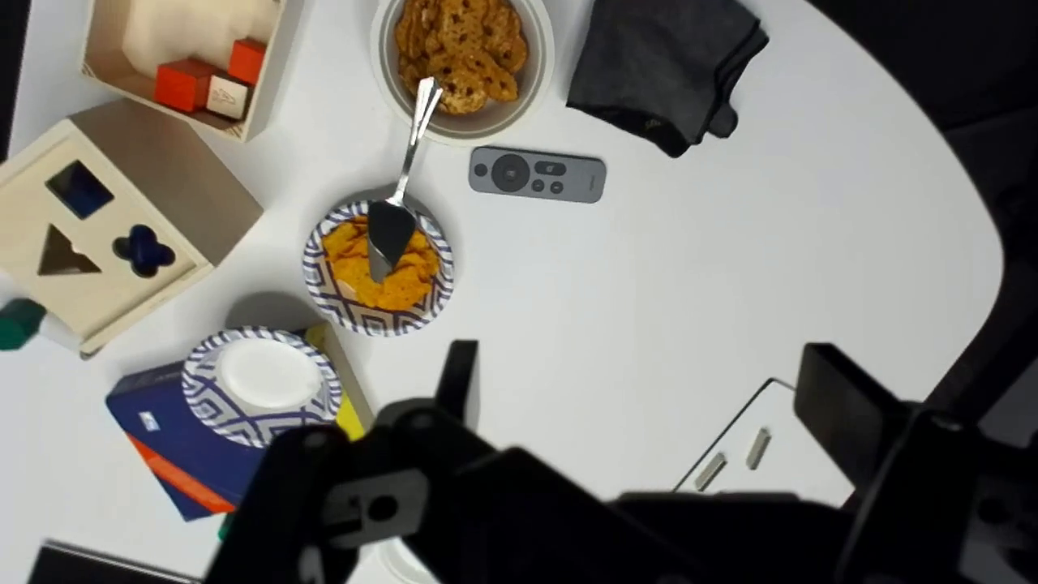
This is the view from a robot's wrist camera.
(1) 28 mm wide hole, the remote at (x=538, y=175) pass or not
Solution: No
(2) Could you tell me how long the remote at (x=538, y=175) is in the real world, in millimeters?
Solution: That's around 140 mm.
(3) Report the depth value at the black cloth at (x=662, y=68). Give it in millimeters.
Solution: 555 mm or so.
